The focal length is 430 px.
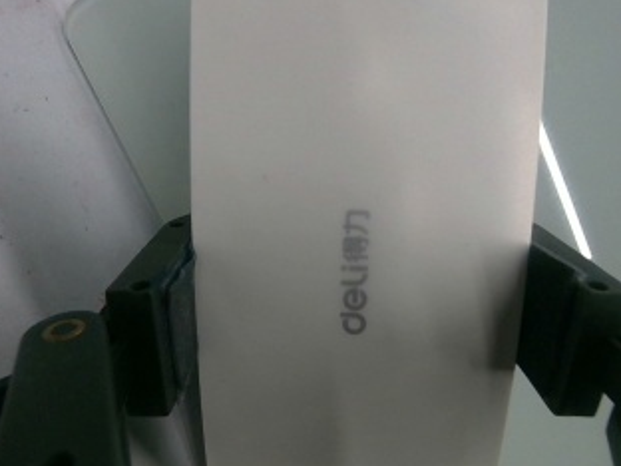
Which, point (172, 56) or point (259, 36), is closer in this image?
point (259, 36)

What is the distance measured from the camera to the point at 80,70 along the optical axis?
11.4 centimetres

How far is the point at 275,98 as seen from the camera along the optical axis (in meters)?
0.078

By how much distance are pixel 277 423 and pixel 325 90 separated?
66 millimetres

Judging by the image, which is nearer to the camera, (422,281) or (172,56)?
(422,281)

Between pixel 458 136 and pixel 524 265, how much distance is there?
0.028 meters

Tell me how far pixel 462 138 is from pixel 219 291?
0.054m

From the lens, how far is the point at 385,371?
8.6cm

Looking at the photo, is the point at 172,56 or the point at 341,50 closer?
the point at 341,50

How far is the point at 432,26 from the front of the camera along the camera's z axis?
7.5 centimetres

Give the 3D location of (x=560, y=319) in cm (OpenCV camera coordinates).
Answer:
(4.3, 1.5, 7.5)

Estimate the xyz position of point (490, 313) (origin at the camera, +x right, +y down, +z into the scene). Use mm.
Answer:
(35, 16, 83)

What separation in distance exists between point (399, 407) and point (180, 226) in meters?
0.061

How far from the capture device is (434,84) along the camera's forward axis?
77mm

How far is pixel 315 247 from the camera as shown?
0.082 m

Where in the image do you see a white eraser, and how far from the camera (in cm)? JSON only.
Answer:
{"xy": [359, 239], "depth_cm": 8.1}

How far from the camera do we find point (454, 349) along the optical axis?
0.084m

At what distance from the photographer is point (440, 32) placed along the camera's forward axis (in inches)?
2.97
